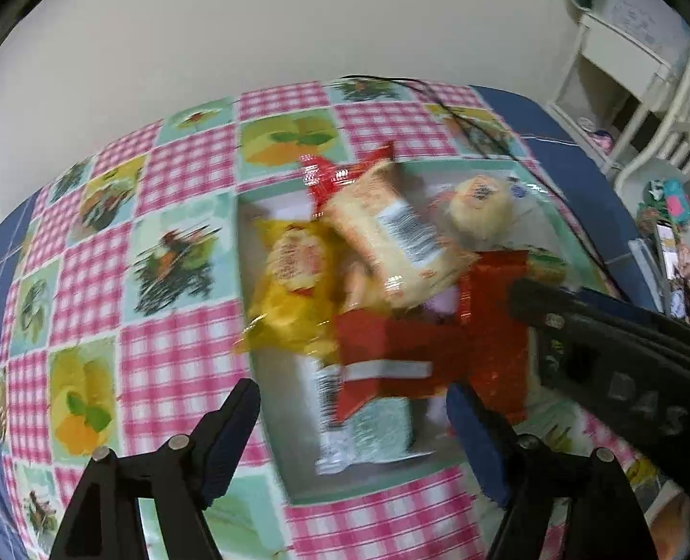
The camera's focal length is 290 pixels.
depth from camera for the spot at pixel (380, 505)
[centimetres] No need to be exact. 15 cm
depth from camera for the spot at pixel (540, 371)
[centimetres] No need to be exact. 18 cm
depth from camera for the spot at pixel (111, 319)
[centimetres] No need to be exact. 20 cm
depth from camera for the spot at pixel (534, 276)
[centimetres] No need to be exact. 19 cm
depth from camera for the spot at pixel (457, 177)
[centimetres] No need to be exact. 27 cm
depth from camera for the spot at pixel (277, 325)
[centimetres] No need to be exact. 16 cm
